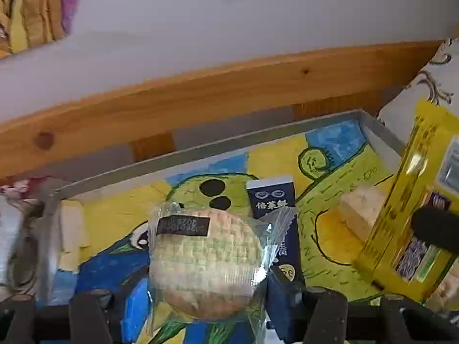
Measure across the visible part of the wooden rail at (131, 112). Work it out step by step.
True size ≈ 5.3 cm
Endpoints: (125, 88), (138, 139)
Size in pixels = √((138 - 125)² + (139 - 88)²) = 53 px
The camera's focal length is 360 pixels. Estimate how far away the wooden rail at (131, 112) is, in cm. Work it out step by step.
Distance from the camera = focal length × true size / size in pixels = 360 × 5.3 / 53 = 36.0 cm
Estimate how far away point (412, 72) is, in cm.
39.1
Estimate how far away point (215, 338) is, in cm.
24.5
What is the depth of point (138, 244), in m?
0.320
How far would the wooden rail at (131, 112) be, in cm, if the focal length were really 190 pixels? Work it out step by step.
Distance from the camera = focal length × true size / size in pixels = 190 × 5.3 / 53 = 19.0 cm
